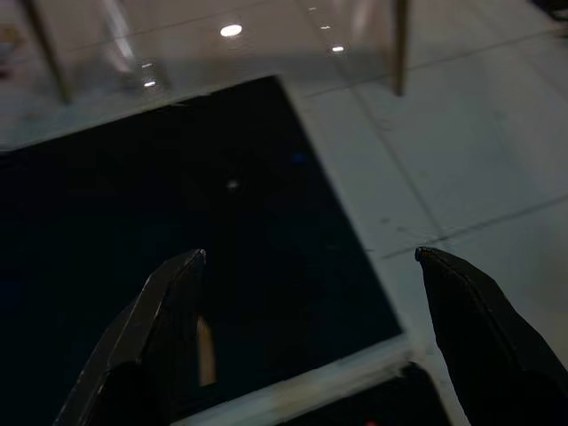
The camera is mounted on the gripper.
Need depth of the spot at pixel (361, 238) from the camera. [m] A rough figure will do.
About 0.82 m
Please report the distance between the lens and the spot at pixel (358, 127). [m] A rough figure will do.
About 0.95 m
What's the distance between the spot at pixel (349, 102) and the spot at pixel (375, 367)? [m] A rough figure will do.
About 0.68 m
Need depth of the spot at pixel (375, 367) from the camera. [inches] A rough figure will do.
About 27 in
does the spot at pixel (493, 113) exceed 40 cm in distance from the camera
Yes
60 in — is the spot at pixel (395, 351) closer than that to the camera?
Yes
